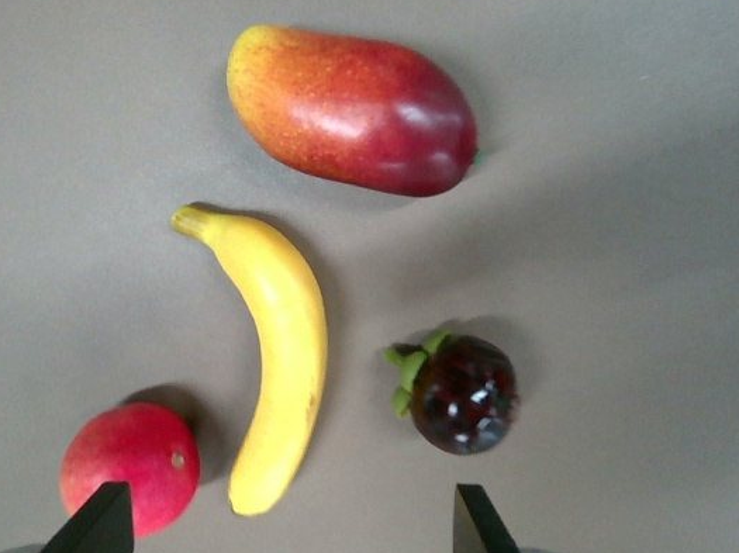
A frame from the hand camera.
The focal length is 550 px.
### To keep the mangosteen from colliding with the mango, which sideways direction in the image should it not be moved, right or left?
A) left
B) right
A) left

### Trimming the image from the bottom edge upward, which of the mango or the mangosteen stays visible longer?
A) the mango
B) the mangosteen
A) the mango

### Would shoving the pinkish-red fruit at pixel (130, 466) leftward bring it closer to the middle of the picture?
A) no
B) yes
A) no

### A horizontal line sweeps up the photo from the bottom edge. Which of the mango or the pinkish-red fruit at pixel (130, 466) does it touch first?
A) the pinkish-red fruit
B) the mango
A) the pinkish-red fruit

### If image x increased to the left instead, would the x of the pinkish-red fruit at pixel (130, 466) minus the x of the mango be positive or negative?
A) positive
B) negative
A) positive

